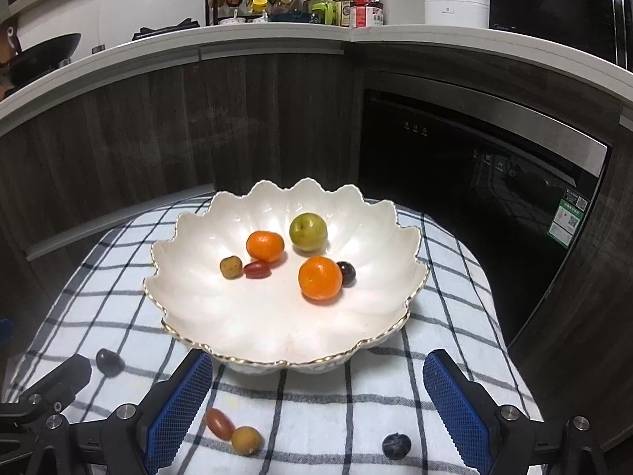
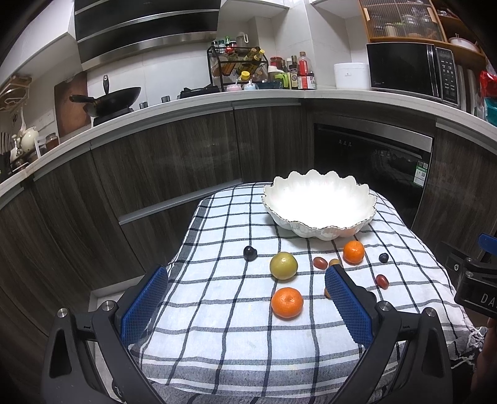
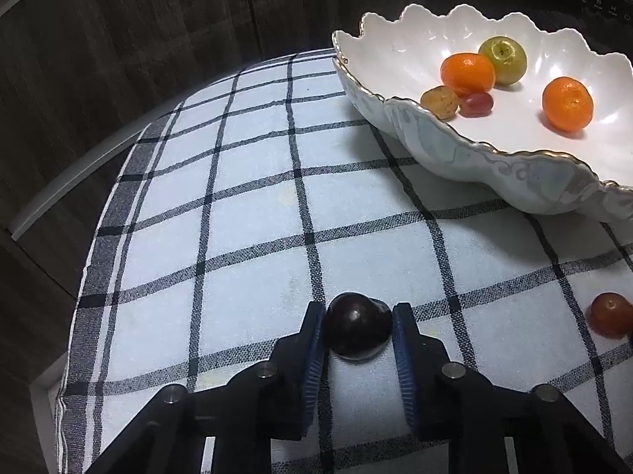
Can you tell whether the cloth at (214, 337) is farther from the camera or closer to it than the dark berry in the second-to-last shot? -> Closer
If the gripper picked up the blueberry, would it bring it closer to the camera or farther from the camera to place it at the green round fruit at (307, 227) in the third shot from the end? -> Farther
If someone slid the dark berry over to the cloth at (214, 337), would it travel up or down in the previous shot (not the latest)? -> Down
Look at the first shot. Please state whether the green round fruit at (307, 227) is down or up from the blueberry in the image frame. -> Up
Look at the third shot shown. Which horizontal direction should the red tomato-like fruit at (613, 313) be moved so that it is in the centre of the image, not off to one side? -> Left
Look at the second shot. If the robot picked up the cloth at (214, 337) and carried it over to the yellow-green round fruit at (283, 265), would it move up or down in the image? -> Up
